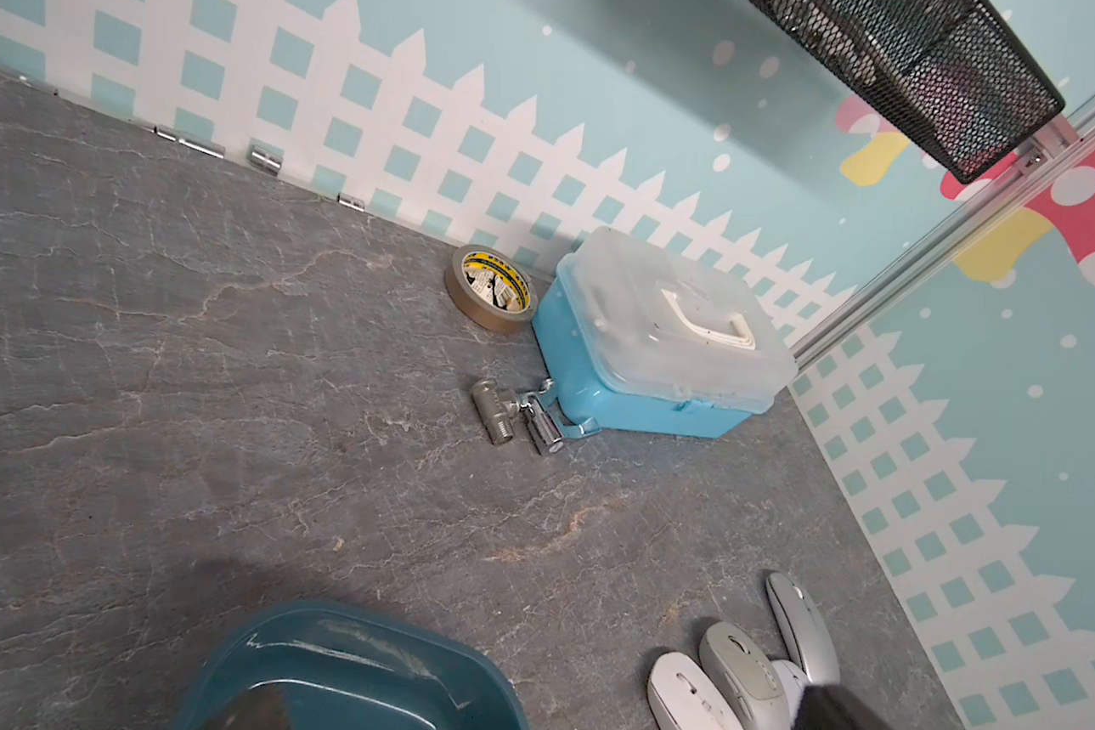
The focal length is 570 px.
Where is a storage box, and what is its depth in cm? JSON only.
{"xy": [662, 348], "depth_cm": 49.9}
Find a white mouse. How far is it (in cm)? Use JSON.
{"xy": [696, 720], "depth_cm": 41.1}
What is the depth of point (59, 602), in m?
0.277
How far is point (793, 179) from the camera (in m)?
0.716
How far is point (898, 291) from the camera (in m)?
0.859
